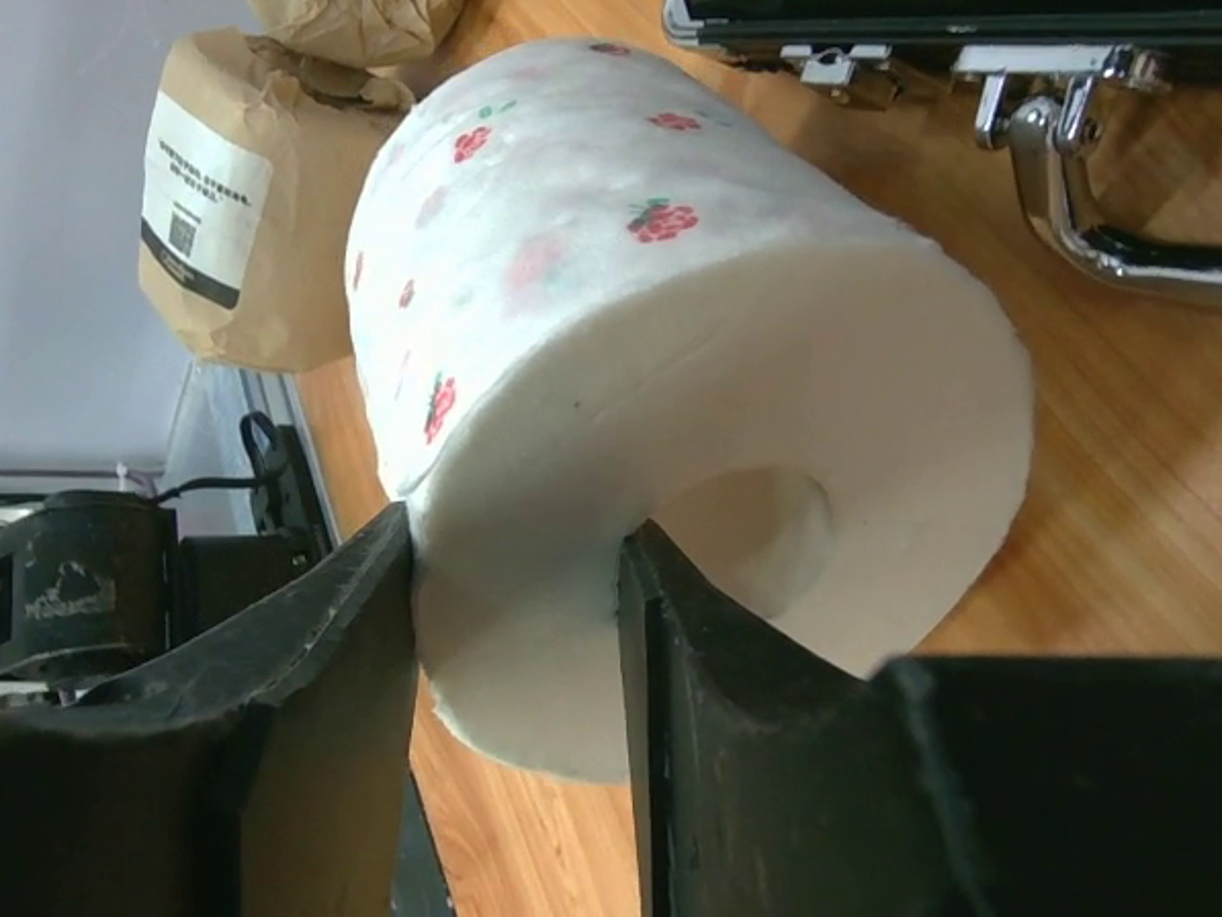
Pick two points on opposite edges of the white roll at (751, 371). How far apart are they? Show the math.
Real size ≈ 9.3 cm
Endpoints: (380, 454), (1003, 316)
Apparent size = √((1003 - 380)² + (454 - 316)²) = 638 px
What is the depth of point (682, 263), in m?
0.110
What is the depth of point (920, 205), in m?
0.198
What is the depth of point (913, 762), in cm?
3.7
